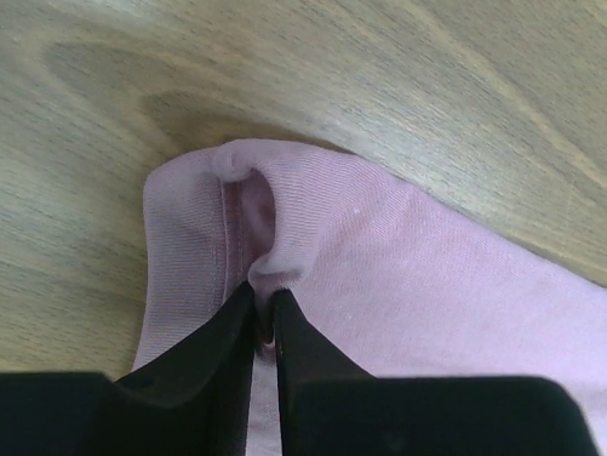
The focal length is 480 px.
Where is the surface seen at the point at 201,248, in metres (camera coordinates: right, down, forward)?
(-0.030, 0.006, 0.139)

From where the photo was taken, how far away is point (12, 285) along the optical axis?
13.1 cm

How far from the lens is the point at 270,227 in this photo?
0.140 metres

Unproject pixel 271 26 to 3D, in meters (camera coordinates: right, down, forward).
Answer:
(-0.008, -0.054, 0.126)

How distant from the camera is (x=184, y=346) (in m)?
0.091

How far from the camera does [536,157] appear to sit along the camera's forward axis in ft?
0.531

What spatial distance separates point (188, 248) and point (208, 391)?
7.4 centimetres

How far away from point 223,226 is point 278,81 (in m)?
0.043

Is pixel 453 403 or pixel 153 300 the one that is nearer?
pixel 453 403

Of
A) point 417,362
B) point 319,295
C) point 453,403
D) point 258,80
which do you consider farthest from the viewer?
point 417,362

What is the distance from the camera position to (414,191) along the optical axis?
15.2cm

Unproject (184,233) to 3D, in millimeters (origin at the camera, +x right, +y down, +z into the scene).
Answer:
(-34, 2, 136)

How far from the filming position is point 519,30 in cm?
14.5

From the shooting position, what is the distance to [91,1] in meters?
0.113

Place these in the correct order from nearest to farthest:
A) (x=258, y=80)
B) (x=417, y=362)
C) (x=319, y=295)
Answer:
(x=258, y=80)
(x=319, y=295)
(x=417, y=362)

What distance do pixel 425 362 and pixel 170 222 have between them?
10.8 centimetres

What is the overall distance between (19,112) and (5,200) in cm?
2.4

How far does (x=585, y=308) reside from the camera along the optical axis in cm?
19.0

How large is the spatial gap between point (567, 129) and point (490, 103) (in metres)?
0.032

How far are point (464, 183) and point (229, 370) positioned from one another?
0.109 m

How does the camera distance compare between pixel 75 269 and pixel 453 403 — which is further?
pixel 75 269

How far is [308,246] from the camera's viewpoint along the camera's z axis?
14.1 centimetres

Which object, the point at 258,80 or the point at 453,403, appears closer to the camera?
the point at 453,403
